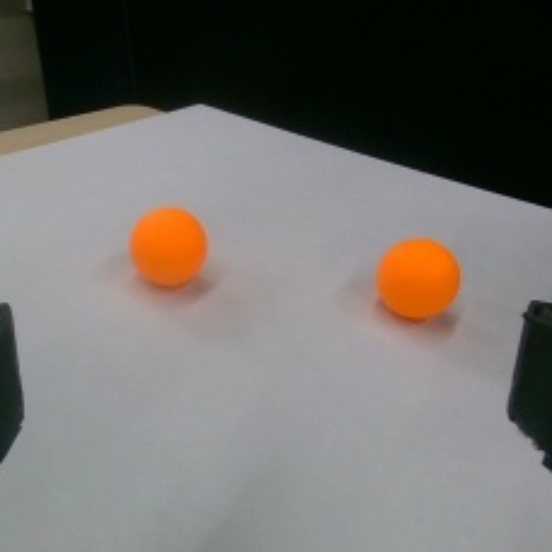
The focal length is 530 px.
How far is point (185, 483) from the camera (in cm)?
18.1
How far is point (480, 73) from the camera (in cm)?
74.3
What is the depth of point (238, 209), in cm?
36.4
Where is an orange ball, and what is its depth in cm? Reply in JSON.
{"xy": [170, 238], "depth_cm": 25.6}
